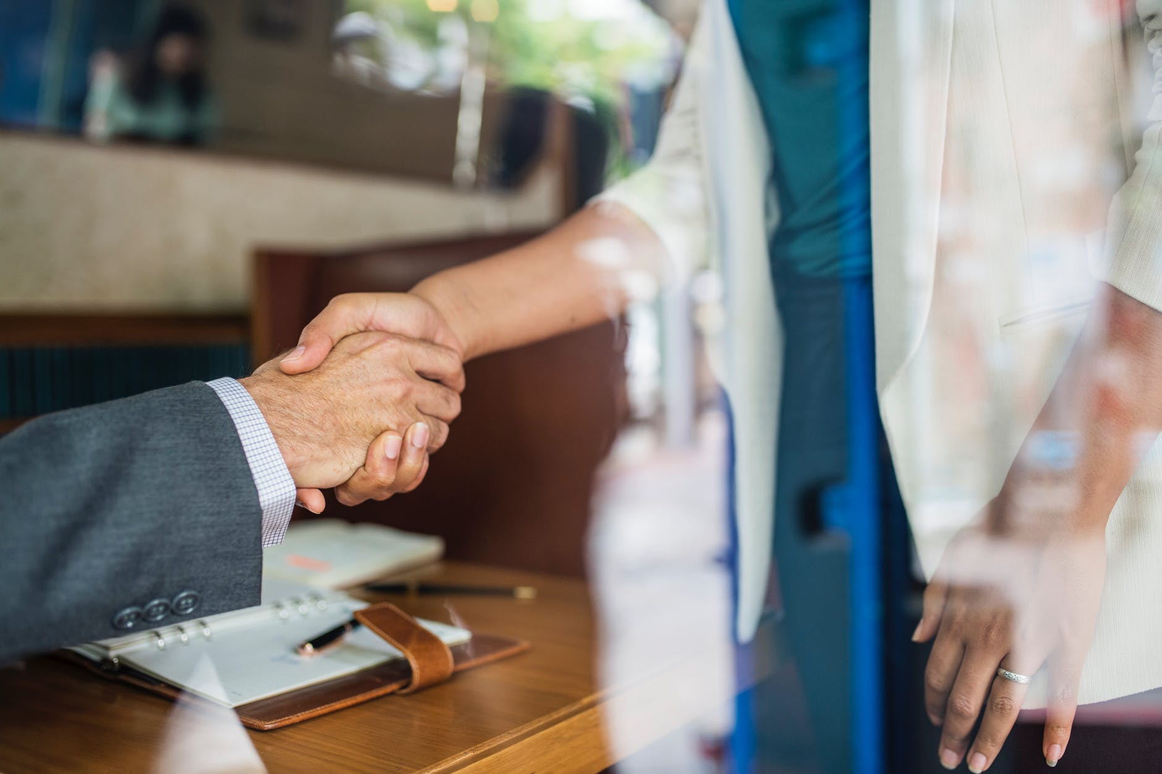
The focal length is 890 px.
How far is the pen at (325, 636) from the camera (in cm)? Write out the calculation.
Opposite edges: (297, 654), (360, 622)
Real size parallel to the image plane ~ 5.5 cm
Apparent size = sqrt((360 - 297)**2 + (654 - 622)**2) = 71 px
Depth = focal length * real size / apparent size = 890 * 5.5 / 71 = 68.9 cm
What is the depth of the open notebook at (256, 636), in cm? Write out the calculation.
Opposite edges: (73, 648), (402, 656)
Real size parallel to the image plane ~ 25.6 cm
Apparent size = sqrt((402 - 73)**2 + (656 - 648)**2) = 329 px
Depth = focal length * real size / apparent size = 890 * 25.6 / 329 = 69.3 cm
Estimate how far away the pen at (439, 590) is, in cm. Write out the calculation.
Opposite edges: (365, 585), (536, 593)
Real size parallel to the image plane ~ 17.7 cm
Apparent size = sqrt((536 - 365)**2 + (593 - 585)**2) = 171 px
Depth = focal length * real size / apparent size = 890 * 17.7 / 171 = 92.1 cm
